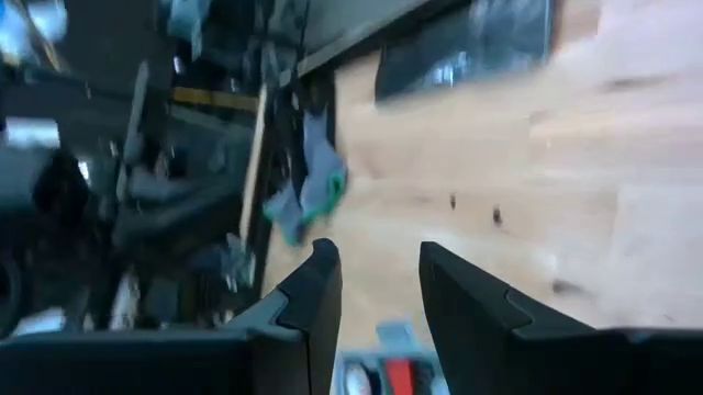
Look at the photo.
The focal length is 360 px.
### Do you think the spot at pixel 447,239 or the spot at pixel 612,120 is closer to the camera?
The spot at pixel 612,120

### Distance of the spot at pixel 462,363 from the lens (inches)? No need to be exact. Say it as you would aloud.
Three inches

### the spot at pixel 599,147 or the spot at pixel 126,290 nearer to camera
The spot at pixel 599,147

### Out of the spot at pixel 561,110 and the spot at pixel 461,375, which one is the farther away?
The spot at pixel 561,110

